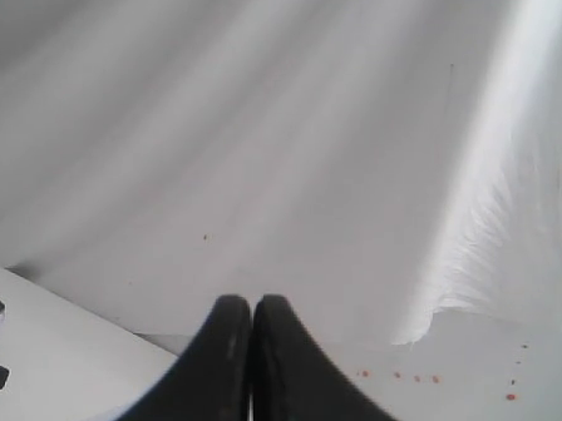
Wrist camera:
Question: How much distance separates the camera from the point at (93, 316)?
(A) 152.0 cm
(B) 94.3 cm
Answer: B

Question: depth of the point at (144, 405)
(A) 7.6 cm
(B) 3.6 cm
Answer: A

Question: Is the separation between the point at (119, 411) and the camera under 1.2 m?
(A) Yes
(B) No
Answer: A

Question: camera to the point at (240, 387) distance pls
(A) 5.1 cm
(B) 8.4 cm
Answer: B

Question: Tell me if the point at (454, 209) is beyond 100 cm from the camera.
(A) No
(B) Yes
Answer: A

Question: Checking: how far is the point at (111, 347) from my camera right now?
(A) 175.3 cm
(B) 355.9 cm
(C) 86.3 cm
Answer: C

